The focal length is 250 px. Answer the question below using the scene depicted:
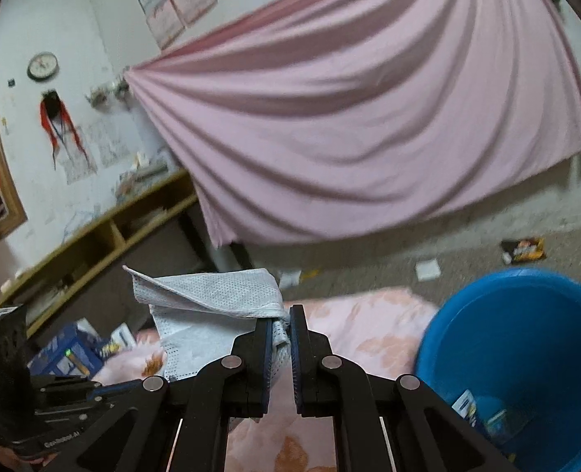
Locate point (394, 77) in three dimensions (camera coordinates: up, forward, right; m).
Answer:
(0.519, 0.662, 0.347)

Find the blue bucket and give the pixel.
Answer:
(526, 343)

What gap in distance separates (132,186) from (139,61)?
0.769m

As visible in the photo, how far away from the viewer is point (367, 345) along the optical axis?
20.1cm

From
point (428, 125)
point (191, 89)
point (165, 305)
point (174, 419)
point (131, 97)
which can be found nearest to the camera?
point (174, 419)

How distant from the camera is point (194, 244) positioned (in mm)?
1455

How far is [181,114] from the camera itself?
3.079 ft

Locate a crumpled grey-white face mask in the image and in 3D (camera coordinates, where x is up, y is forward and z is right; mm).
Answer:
[209, 298], at (-33, 127, -43)

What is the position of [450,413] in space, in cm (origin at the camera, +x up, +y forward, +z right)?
(-5.1, 4.9, 4.8)

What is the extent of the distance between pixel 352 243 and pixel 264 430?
998mm

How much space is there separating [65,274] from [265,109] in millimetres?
1006

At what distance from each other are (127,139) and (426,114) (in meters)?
1.439

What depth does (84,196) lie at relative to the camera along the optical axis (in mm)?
908

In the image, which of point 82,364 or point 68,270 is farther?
point 68,270

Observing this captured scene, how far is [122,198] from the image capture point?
3.319 feet

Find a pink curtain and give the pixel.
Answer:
(361, 117)

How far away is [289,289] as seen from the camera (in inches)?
47.13

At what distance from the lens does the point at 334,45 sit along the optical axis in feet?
2.191

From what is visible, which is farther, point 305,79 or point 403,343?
point 305,79

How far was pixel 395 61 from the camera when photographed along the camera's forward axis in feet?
2.052
